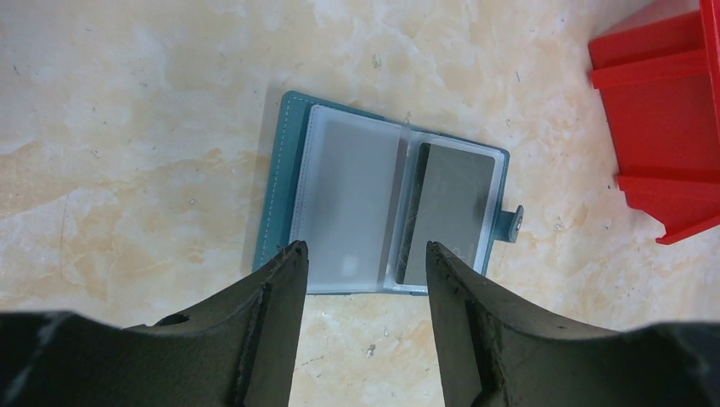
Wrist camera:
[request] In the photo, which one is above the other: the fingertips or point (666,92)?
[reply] Point (666,92) appears above the fingertips in the photo.
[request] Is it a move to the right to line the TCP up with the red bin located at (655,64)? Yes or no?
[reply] yes
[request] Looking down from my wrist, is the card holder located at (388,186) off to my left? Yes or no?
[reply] no
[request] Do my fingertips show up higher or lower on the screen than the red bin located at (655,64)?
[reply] In the picture, the fingertips appear lower than the red bin located at (655,64).
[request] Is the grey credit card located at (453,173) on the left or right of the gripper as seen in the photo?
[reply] For the grey credit card located at (453,173), it's right.
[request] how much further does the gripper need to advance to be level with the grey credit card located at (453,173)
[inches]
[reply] Approx. 3.0 in.
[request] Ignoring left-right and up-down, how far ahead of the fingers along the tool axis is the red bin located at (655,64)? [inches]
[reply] 5.3 in from the fingertips.
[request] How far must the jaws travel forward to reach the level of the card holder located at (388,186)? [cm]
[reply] I'd say 5.9 cm.
